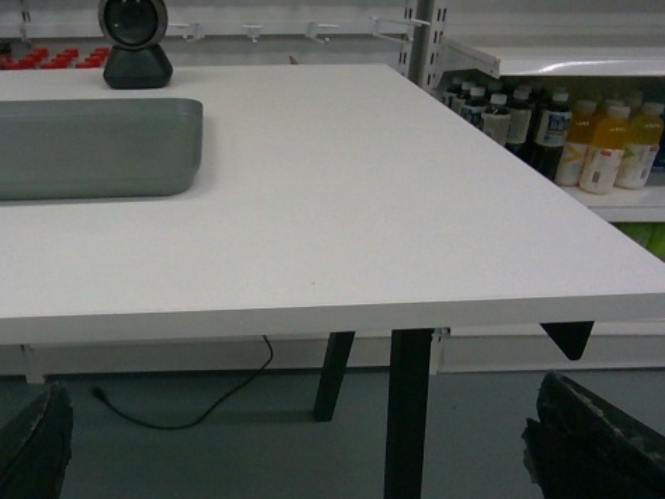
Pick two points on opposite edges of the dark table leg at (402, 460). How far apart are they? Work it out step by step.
True size ≈ 4.3 cm
Endpoints: (386, 460), (421, 462)
Size in pixels = sqrt((421 - 386)^2 + (462 - 460)^2) = 35 px
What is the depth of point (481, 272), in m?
0.367
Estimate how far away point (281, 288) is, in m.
0.349
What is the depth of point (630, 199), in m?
1.241
